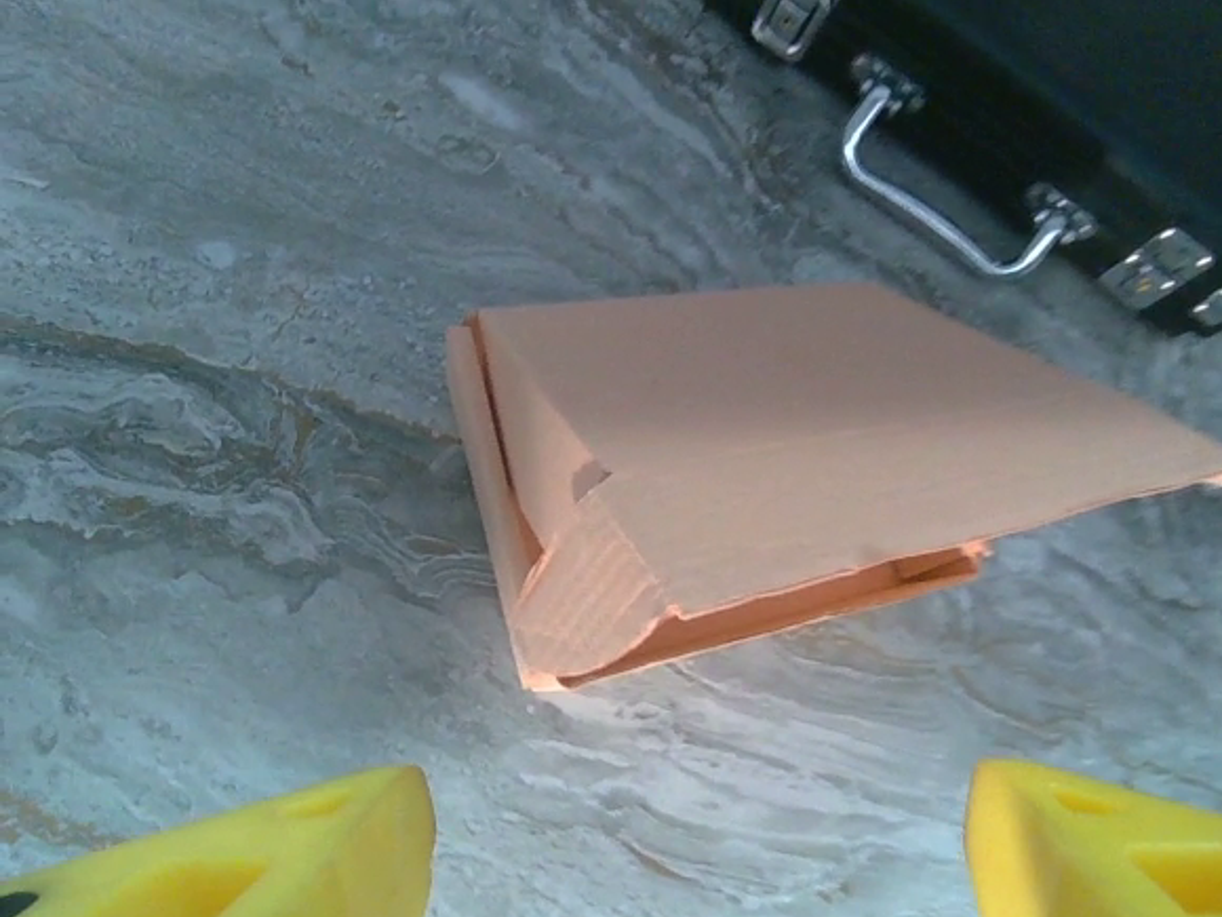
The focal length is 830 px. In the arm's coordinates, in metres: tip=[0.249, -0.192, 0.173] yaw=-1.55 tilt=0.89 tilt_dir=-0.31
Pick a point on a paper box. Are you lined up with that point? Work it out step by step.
Paper box: pixel (708, 471)
Spot straight below the gripper: (487, 821)
Gap right in the image ≈ 0.020 m
Gap up in the image ≈ 0.064 m
Image right, in the arm's axes = (cos(yaw), sin(yaw)) = (cos(-1.55), sin(-1.55)) = (0.021, -1.000)
Image up, in the arm's axes = (-sin(yaw), cos(yaw)) = (1.000, 0.021)
Move = gap right × image right + gap up × image up = 0.020 × (0.021, -1.000) + 0.064 × (1.000, 0.021) = (0.064, -0.019) m
Target = tip + move = (0.249, -0.192) + (0.064, -0.019) = (0.313, -0.211) m
Length of the move = √(0.064² + (-0.019)²) = 0.067 m
Lined up (within 0.02 m)? 0.067 ≥ 0.02, so no
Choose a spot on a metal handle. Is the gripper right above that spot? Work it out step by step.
Metal handle: pixel (881, 102)
Spot straight below the gripper: (487, 821)
Gap right in the image ≈ 0.132 m
Gap up in the image ≈ 0.280 m
Image right, in the arm's axes = (cos(yaw), sin(yaw)) = (cos(-1.55), sin(-1.55)) = (0.021, -1.000)
Image up, in the arm's axes = (-sin(yaw), cos(yaw)) = (1.000, 0.021)
Move = gap right × image right + gap up × image up = 0.132 × (0.021, -1.000) + 0.280 × (1.000, 0.021) = (0.283, -0.126) m
Target = tip + move = (0.249, -0.192) + (0.283, -0.126) = (0.532, -0.318) m
Length of the move = √(0.283² + (-0.126)²) = 0.310 m
Lined up (within 0.02 m)? 0.310 ≥ 0.02, so no
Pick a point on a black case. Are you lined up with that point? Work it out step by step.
Black case: pixel (1140, 123)
Spot straight below the gripper: (487, 821)
Gap right in the image ≈ 0.235 m
Gap up in the image ≈ 0.272 m
Image right, in the arm's axes = (cos(yaw), sin(yaw)) = (cos(-1.55), sin(-1.55)) = (0.021, -1.000)
Image up, in the arm's axes = (-sin(yaw), cos(yaw)) = (1.000, 0.021)
Move = gap right × image right + gap up × image up = 0.235 × (0.021, -1.000) + 0.272 × (1.000, 0.021) = (0.277, -0.229) m
Target = tip + move = (0.249, -0.192) + (0.277, -0.229) = (0.526, -0.421) m
Length of the move = √(0.277² + (-0.229)²) = 0.359 m
Lined up (within 0.02 m)? 0.359 ≥ 0.02, so no
